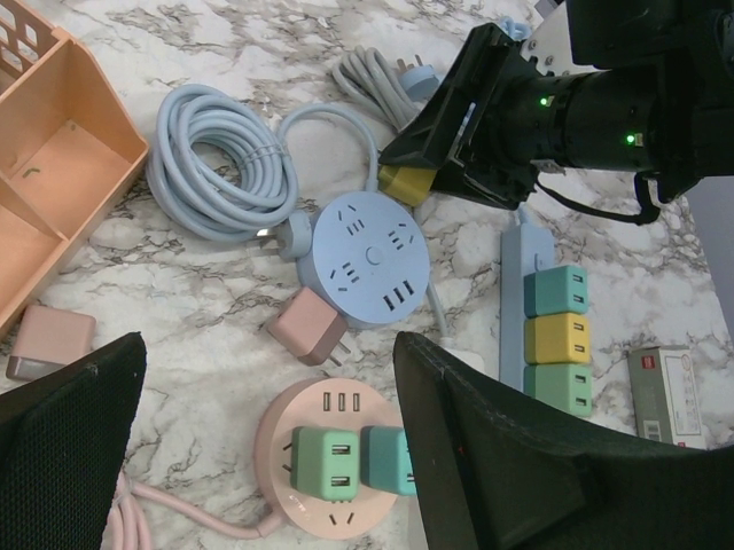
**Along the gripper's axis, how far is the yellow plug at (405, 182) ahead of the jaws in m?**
0.250 meters

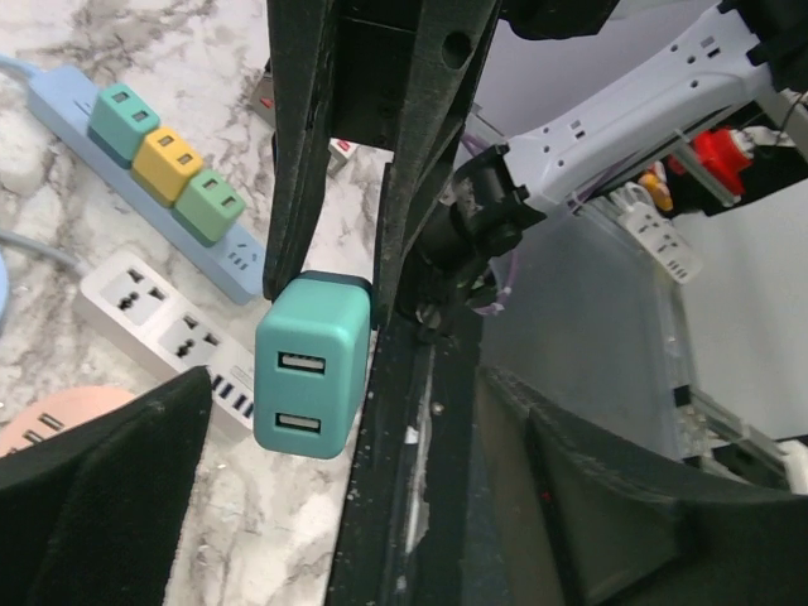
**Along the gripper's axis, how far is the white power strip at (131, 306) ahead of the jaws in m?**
0.160 meters

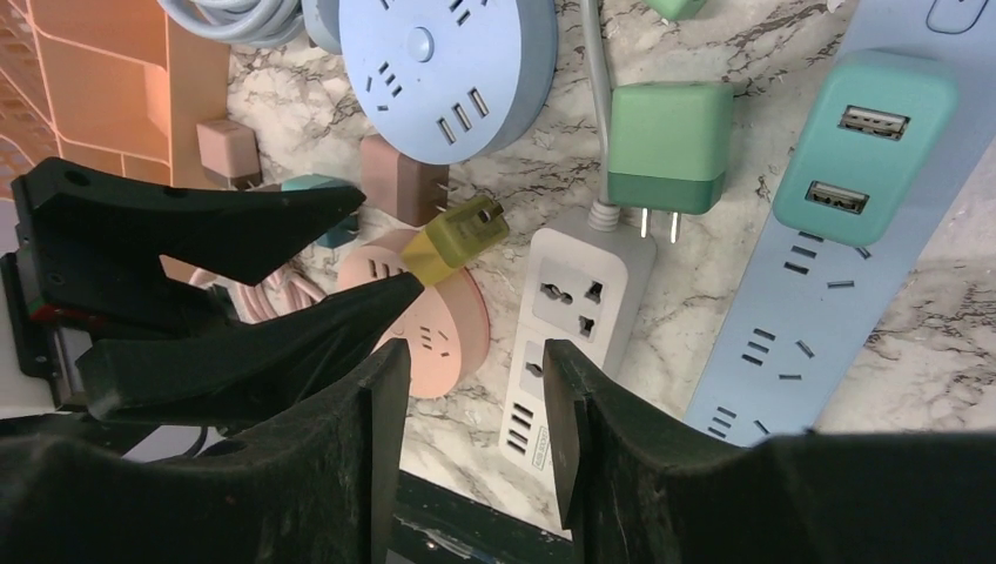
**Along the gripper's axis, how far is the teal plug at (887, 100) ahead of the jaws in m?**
0.018 meters

